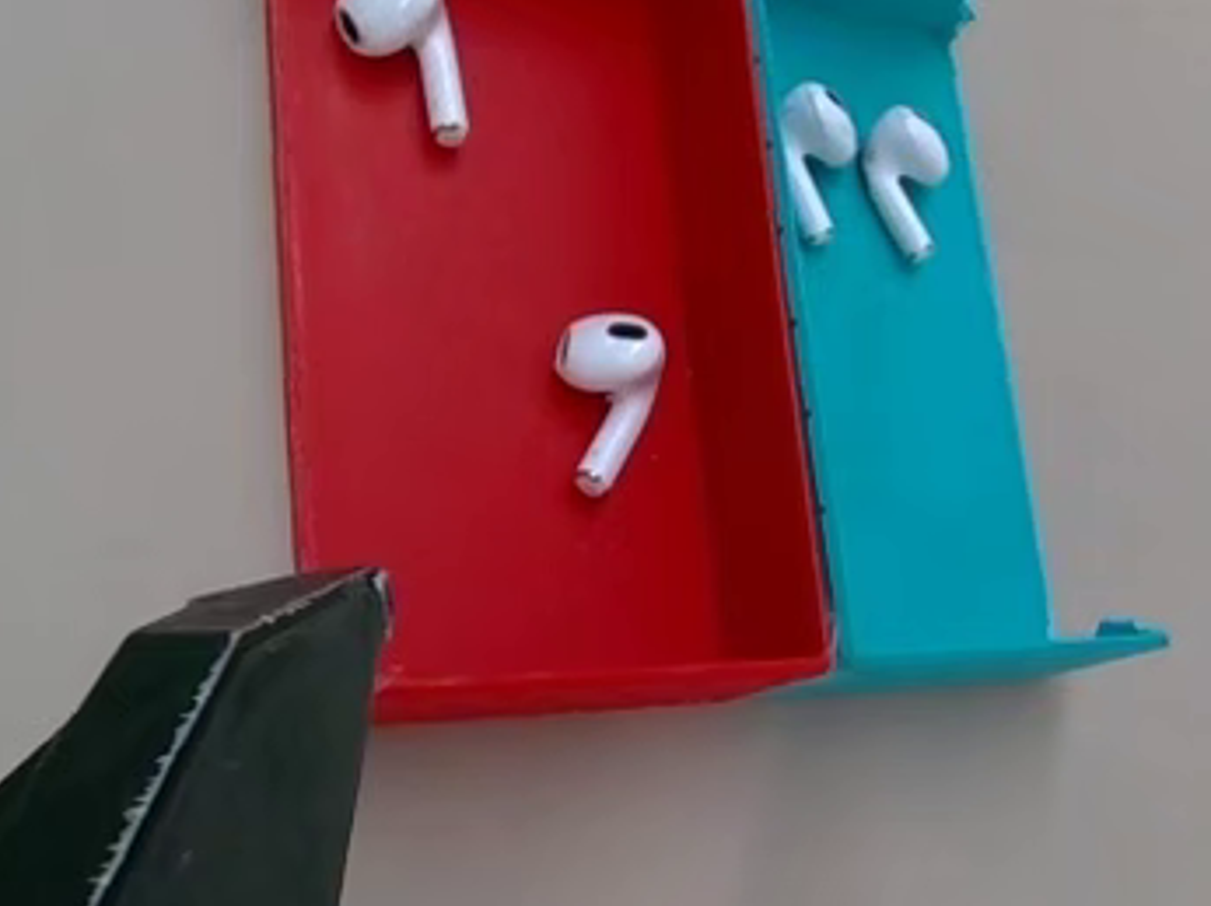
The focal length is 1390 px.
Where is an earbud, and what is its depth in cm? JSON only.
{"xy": [610, 351], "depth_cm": 22.7}
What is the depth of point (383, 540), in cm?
20.9
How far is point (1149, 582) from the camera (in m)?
0.289
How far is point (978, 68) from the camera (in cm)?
31.3
